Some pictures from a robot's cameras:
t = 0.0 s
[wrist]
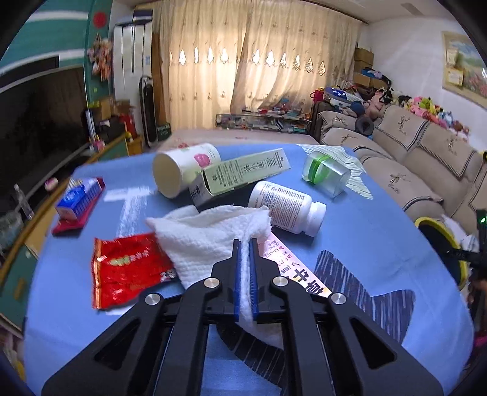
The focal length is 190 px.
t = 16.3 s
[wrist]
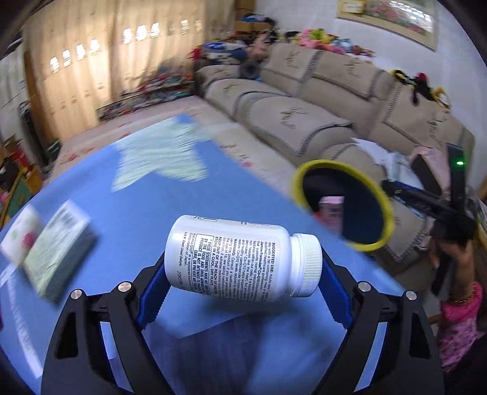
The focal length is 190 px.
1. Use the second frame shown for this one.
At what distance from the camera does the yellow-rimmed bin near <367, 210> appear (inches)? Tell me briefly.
Somewhere near 14.6 inches.
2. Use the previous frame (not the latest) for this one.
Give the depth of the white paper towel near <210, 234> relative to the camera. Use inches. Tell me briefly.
5.3 inches, roughly.
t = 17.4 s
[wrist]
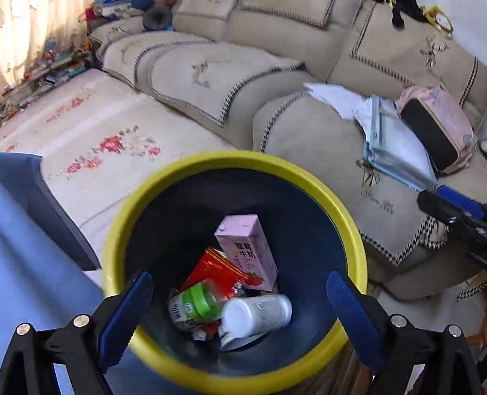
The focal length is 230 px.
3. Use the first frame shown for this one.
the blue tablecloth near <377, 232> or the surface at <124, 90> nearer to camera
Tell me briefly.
Closer: the blue tablecloth near <377, 232>
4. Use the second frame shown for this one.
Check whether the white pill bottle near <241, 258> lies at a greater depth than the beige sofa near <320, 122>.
No.
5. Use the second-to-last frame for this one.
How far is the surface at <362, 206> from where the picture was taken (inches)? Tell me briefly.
15.3 inches, roughly.
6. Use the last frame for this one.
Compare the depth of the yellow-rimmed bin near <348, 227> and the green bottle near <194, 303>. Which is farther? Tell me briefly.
Looks like the green bottle.
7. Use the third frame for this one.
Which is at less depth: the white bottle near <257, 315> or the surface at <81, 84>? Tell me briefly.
The white bottle near <257, 315>, by the look of it.
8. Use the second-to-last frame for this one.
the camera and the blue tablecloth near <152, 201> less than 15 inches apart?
Yes.
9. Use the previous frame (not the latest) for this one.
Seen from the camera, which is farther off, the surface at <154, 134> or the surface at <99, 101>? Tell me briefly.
My answer is the surface at <99, 101>.
